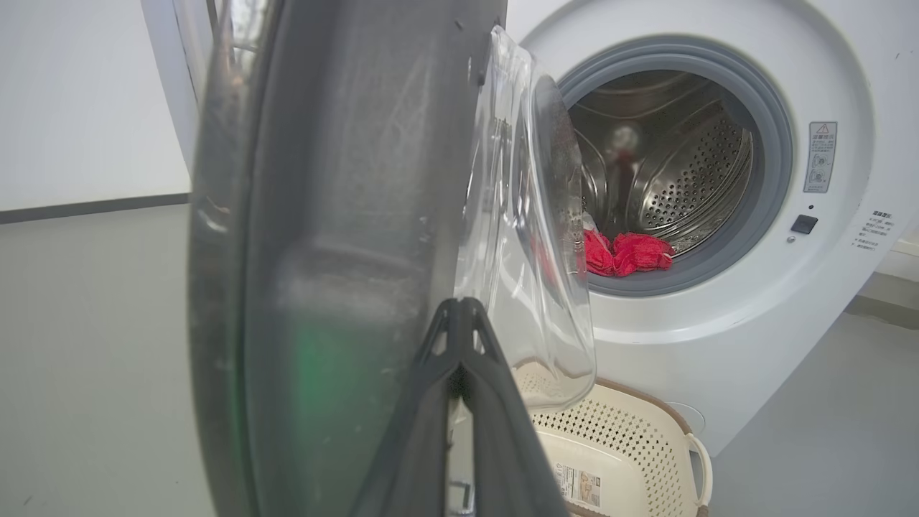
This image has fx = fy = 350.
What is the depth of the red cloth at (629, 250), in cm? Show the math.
Real size ≈ 6.6 cm
Endpoints: (628, 274), (630, 232)
Apparent size = sqrt((630 - 628)^2 + (274 - 232)^2) = 42 px
Distance = focal length * real size / apparent size = 350 * 6.6 / 42 = 55.0 cm
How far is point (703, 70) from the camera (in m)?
0.36
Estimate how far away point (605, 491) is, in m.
0.54
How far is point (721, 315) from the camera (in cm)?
47.7
